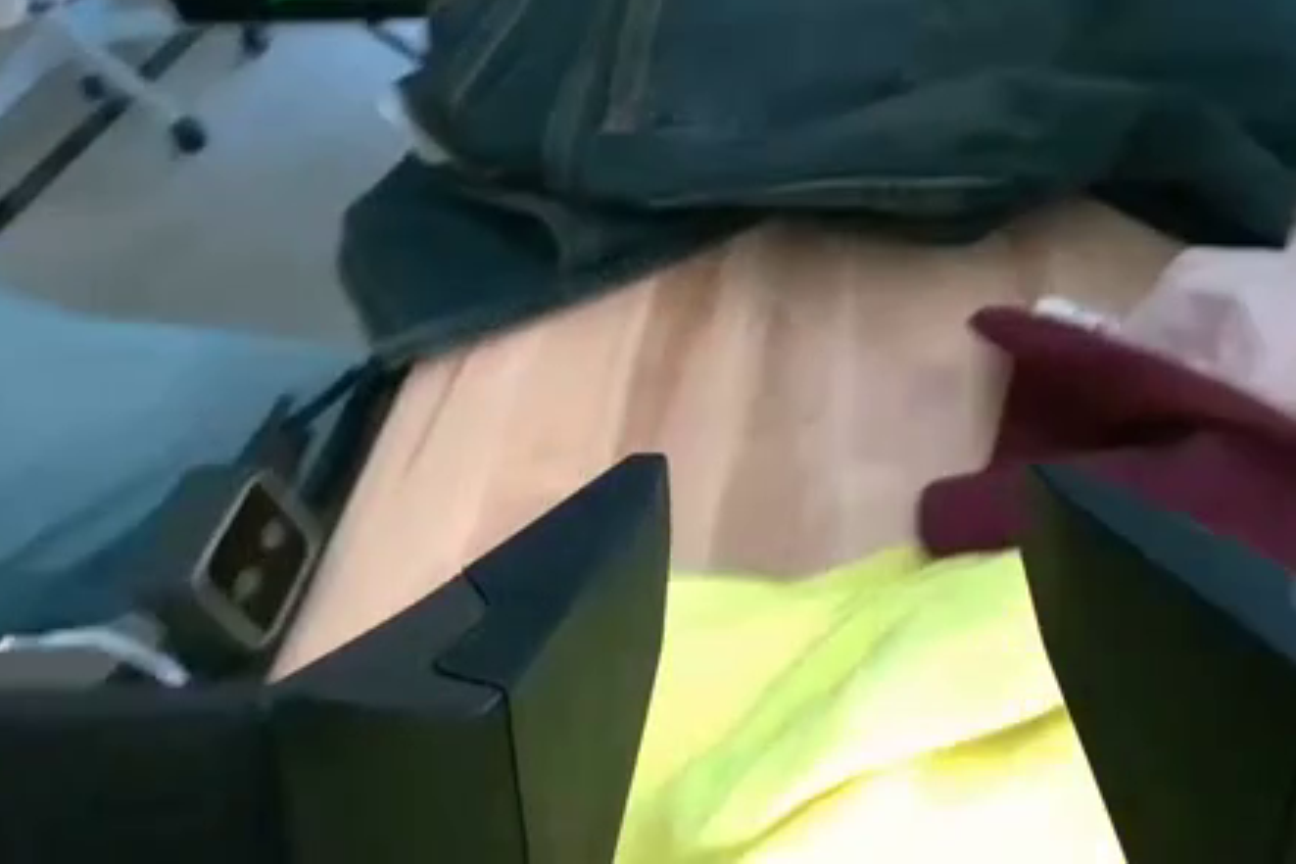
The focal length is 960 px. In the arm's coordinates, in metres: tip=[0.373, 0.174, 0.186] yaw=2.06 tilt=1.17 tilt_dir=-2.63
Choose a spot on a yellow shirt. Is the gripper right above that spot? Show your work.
Yellow shirt: pixel (827, 686)
Going straight down, the gripper lands: below the image
Error right in the image ≈ -0.005 m
Error up in the image ≈ 0.050 m
Image right, in the arm's axes = (cos(yaw), sin(yaw)) = (cos(2.06), sin(2.06)) = (-0.470, 0.883)
Image up, in the arm's axes = (-sin(yaw), cos(yaw)) = (-0.883, -0.470)
Move = error right · image right + error up · image up = -0.005 · (-0.470, 0.883) + 0.050 · (-0.883, -0.470) = (-0.042, -0.028) m
New position = tip + move = (0.373, 0.174) + (-0.042, -0.028) = (0.331, 0.146) m
Distance to move = √((-0.042)² + (-0.028)²) = 0.050 m
Lined up (within 0.02 m)? 0.050 ≥ 0.02, so no
